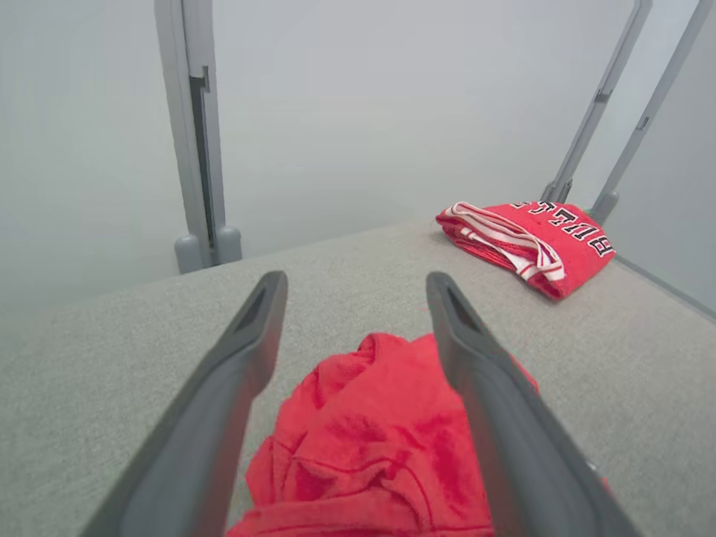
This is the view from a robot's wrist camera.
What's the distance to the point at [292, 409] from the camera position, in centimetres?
20.6 cm

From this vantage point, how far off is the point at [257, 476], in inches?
7.3 in

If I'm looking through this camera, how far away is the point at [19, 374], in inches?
10.3 in

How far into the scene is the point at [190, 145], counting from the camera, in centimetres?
55.4 cm

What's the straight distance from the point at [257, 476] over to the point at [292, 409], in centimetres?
3.6 cm

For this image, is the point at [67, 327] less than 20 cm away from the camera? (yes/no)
no

